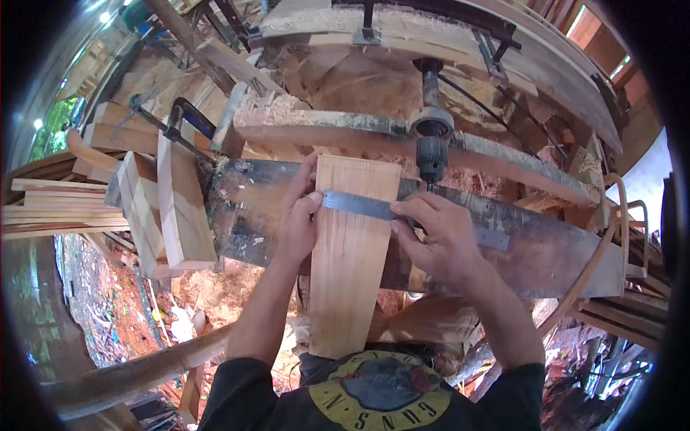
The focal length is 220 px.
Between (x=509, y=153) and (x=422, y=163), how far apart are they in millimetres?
271

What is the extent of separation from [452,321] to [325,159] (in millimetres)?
468

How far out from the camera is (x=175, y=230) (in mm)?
333

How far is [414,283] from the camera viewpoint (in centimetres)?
39.1

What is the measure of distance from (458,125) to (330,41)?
0.90 m

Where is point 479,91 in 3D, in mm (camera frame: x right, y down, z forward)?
(1034, -1015, 1174)

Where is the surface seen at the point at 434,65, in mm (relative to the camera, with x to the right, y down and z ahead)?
(233, -402, 406)

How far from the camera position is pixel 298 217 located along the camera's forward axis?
293mm

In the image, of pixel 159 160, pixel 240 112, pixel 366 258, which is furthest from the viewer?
pixel 240 112

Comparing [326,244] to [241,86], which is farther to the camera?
[241,86]

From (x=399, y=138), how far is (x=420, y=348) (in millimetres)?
485

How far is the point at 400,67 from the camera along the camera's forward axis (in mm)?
718

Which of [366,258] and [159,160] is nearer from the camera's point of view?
[366,258]

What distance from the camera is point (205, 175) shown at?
47.3 centimetres

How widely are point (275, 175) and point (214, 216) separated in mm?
174

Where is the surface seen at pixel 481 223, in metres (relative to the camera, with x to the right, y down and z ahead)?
(0.300, -0.007, 0.403)

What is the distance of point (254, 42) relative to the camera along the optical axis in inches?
17.69

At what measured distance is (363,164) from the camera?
0.29 metres

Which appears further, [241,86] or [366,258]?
[241,86]

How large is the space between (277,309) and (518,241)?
1.719 feet

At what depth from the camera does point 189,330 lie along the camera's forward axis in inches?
45.43

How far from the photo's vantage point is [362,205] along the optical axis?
306mm

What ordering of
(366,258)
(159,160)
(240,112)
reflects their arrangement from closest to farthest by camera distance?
1. (366,258)
2. (159,160)
3. (240,112)
